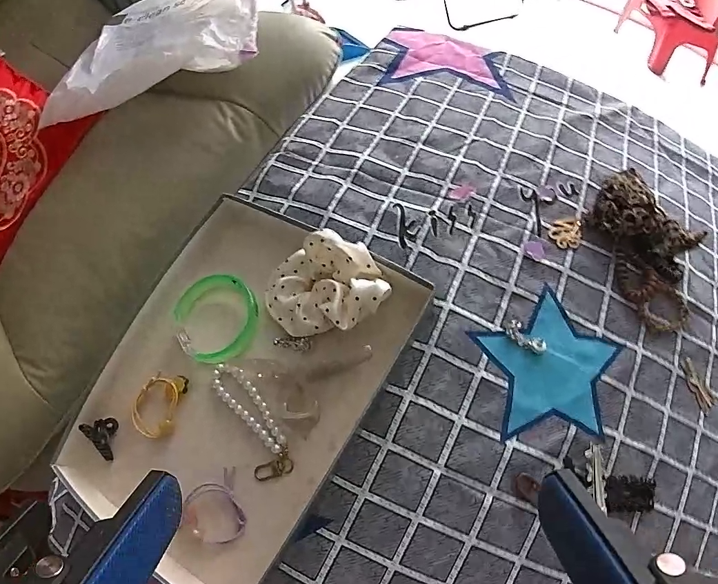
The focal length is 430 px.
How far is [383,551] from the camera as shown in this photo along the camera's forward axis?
0.261m

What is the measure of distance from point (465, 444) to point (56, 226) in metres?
0.679

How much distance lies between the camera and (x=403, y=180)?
1.308ft

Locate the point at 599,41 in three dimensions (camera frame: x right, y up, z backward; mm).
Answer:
(1057, 1181, -1445)

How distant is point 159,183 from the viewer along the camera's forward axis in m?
0.563

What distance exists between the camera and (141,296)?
557mm

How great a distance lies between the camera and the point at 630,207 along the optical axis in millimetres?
330

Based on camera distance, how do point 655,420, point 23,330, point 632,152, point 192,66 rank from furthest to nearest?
point 192,66 > point 23,330 > point 632,152 > point 655,420

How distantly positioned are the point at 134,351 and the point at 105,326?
248 millimetres

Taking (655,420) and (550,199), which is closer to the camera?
(655,420)

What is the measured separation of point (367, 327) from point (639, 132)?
0.429 m

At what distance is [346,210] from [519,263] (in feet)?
0.527

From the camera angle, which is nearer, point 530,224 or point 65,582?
point 65,582

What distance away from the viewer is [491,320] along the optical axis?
1.084ft

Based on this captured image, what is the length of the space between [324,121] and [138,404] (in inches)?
13.46

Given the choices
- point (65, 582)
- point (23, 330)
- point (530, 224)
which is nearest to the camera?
point (65, 582)

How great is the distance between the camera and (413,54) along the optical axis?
497 millimetres

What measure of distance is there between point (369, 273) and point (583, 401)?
0.196 metres

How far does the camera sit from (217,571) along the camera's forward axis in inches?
10.21

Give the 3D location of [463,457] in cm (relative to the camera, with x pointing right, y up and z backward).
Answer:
(7.7, -11.9, -28.6)

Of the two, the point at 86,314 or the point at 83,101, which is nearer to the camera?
the point at 86,314

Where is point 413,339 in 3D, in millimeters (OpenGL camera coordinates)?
(40, -35, -312)

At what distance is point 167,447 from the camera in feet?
0.996
